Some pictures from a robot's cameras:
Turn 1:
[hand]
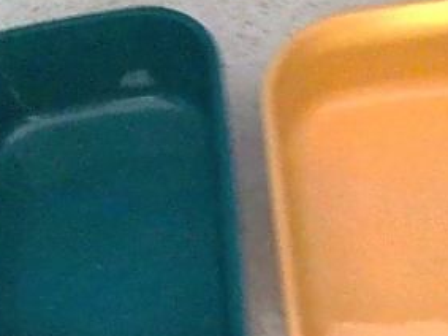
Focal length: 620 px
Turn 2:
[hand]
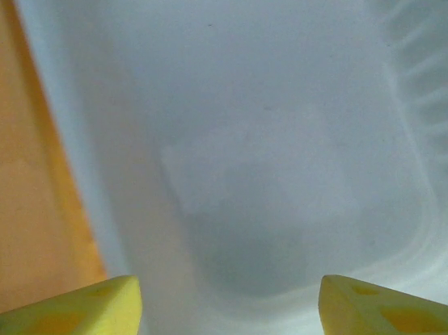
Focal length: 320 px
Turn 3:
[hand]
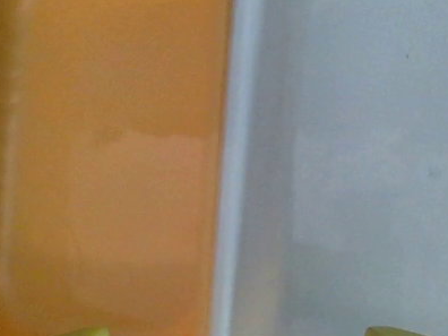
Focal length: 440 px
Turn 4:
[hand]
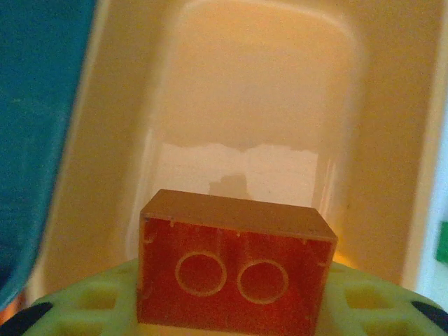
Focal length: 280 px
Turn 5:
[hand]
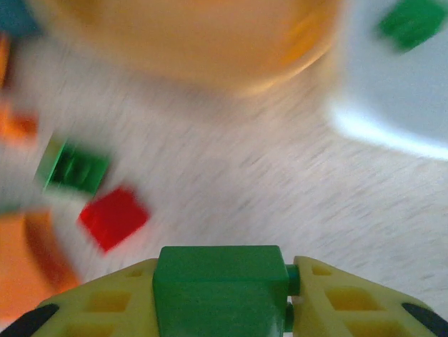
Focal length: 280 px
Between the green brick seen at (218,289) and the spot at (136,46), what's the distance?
18.4 cm.

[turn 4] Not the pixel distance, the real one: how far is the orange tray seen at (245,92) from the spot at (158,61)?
6.1 cm.

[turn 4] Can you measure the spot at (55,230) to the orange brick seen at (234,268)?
8.8 cm.

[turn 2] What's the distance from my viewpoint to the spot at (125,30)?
17.1 cm.

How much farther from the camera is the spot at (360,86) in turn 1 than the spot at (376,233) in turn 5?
15.2 cm.

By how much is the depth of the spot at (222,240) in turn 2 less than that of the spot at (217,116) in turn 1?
14.8 cm.

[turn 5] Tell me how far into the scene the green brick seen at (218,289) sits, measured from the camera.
7.5 cm.

